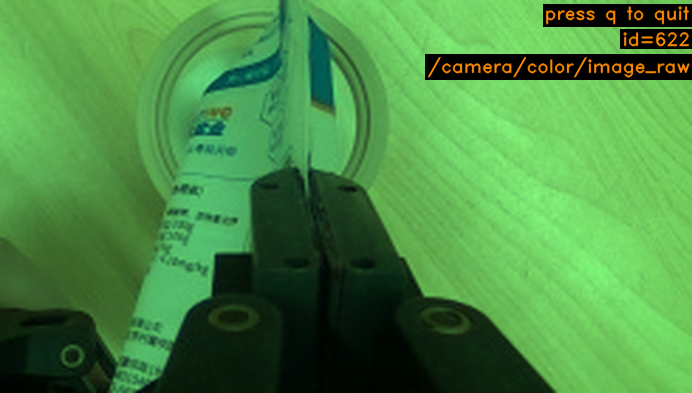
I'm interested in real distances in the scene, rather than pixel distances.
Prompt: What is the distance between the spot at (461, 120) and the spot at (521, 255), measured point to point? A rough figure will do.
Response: 3 inches

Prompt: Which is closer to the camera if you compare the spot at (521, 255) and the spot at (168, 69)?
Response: the spot at (168, 69)

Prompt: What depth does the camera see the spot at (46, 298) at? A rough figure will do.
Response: 6 inches

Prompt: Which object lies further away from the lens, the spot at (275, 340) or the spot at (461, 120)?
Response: the spot at (461, 120)

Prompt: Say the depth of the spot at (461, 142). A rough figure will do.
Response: 12 inches

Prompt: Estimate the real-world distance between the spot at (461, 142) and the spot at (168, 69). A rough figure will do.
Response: 6 inches

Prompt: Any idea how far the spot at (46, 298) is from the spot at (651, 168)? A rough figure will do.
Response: 11 inches

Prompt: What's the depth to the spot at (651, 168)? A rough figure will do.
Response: 12 inches

